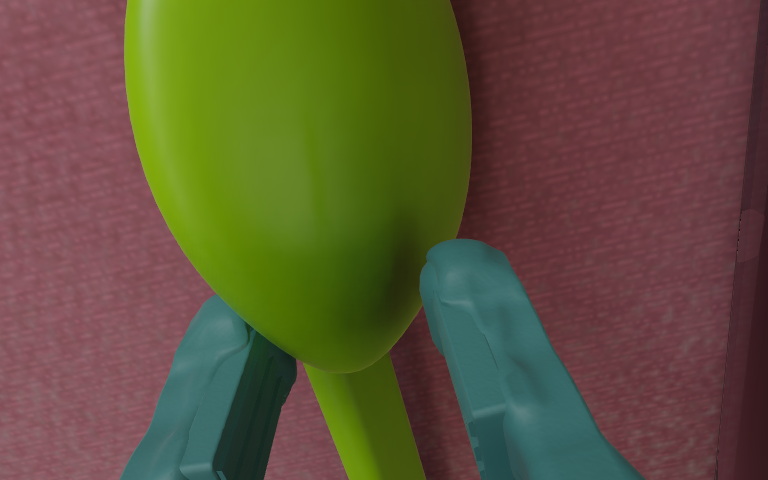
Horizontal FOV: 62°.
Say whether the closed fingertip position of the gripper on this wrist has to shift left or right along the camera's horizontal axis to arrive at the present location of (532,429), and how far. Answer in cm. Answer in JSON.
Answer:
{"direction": "right", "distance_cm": 2.4}

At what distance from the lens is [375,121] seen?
0.103 metres

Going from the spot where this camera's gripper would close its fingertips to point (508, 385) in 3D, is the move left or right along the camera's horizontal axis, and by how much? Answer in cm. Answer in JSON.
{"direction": "right", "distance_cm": 2.2}

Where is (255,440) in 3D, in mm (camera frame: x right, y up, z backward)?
(-20, -32, -101)

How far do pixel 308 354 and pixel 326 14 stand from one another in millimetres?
55

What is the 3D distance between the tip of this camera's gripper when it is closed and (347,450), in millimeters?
56

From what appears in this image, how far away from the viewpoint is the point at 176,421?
9.8cm

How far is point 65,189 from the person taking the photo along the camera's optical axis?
16.2 centimetres

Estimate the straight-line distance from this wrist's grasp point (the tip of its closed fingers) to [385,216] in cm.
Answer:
2.3

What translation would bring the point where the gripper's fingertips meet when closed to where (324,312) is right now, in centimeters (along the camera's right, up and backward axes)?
(-0.4, 0.2, 1.7)

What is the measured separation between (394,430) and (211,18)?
0.126 metres

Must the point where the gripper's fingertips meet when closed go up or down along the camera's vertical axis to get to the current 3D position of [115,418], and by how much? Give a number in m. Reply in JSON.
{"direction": "down", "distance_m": 0.042}

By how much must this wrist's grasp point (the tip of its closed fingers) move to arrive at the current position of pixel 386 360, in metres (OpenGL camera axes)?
(0.006, -0.017, -0.045)

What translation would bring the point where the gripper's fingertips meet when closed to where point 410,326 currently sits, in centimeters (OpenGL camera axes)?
(1.3, -1.1, -6.5)

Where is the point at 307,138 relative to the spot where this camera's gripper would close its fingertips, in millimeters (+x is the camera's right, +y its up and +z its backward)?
(-6, 29, 31)

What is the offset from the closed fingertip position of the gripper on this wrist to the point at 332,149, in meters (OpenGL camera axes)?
(-0.002, 0.028, 0.027)

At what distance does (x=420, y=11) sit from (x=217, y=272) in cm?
6.0

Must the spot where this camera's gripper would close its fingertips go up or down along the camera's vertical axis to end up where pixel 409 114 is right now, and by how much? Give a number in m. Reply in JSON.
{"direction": "up", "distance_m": 0.037}

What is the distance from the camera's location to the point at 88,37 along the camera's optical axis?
143 mm

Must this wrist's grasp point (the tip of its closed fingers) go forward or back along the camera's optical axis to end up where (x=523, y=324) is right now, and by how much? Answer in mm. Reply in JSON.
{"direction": "back", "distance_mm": 24}
